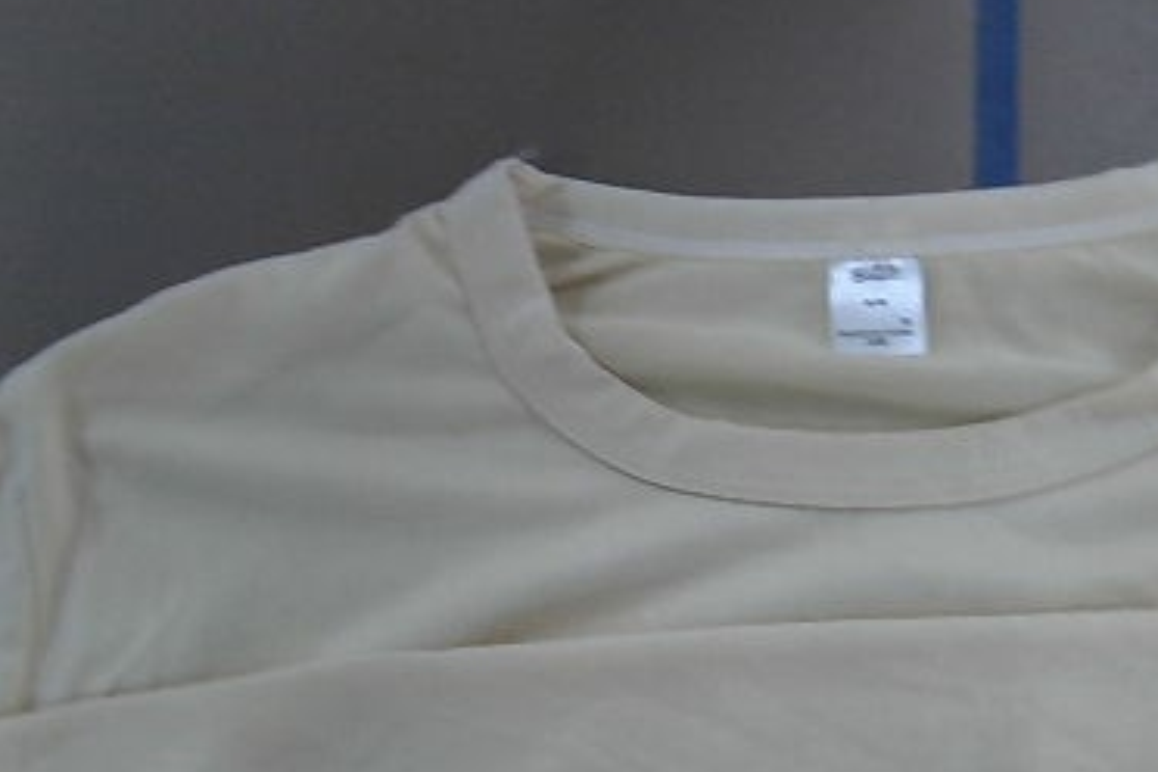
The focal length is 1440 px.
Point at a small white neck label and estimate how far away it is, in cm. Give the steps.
Location: (876, 291)
Endpoints: (832, 306), (926, 306)
Size in pixels = 926 − 832 = 94 px
Physical size ≈ 2.1 cm
Depth = focal length × physical size / size in pixels = 1440 × 2.1 / 94 = 32.2 cm
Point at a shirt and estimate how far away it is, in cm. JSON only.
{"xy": [577, 745], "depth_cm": 31.3}
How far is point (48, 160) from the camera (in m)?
0.371
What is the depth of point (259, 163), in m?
0.362
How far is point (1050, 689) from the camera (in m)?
0.302
